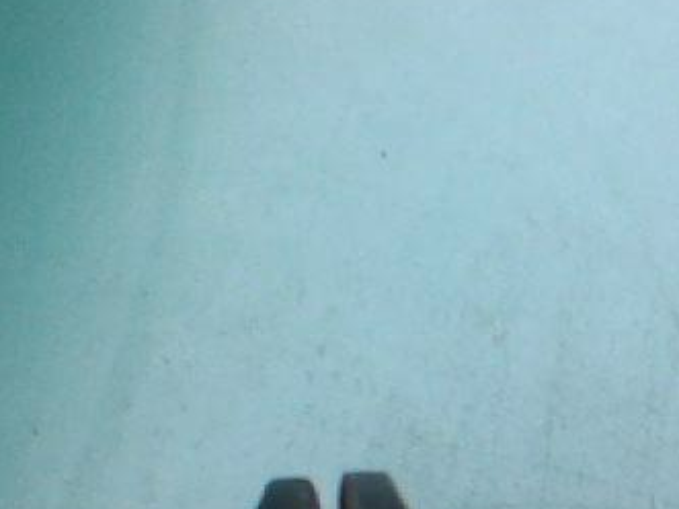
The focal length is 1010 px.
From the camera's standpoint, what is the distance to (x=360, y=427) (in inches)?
13.09

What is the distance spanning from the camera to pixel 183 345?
314mm

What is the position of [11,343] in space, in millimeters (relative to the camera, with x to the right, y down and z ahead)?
(-94, 26, 289)

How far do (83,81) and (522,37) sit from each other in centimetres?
19.8

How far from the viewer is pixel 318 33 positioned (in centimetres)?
38.8

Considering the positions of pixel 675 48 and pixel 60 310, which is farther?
pixel 675 48

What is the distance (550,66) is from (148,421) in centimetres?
24.3

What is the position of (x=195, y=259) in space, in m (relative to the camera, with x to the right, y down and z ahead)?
(-0.047, 0.002, 0.327)

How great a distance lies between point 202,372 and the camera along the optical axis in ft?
1.029

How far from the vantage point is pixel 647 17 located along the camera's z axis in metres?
0.487

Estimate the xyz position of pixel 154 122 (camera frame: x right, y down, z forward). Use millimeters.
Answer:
(-62, -44, 339)

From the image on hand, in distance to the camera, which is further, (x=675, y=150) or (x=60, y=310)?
(x=675, y=150)

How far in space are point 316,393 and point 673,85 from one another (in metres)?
0.251

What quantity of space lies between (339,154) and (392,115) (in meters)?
0.032

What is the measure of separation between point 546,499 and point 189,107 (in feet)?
0.609

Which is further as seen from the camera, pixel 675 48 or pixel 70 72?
pixel 675 48

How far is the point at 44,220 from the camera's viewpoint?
0.308 metres

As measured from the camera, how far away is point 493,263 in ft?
1.267

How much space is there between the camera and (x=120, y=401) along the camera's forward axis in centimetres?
29.7

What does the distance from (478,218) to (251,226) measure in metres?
0.097

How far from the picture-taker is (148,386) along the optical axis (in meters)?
0.303
